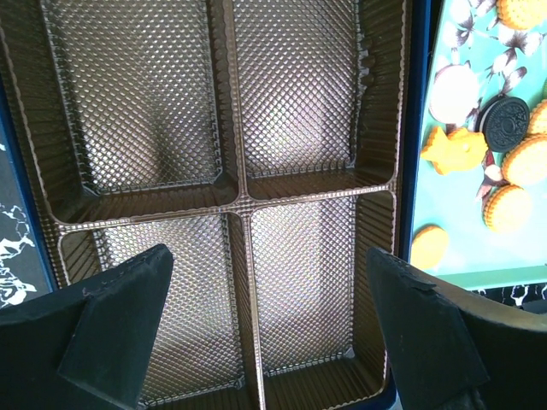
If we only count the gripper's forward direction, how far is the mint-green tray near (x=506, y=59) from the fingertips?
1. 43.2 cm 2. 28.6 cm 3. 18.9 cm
3
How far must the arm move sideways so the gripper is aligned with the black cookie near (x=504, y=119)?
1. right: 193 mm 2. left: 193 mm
1
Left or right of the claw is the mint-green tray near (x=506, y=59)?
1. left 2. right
2
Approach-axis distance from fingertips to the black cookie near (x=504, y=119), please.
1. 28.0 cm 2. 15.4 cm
2
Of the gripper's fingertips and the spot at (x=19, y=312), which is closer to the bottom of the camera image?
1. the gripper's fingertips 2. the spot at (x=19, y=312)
2
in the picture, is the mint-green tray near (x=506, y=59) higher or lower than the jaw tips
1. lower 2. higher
2
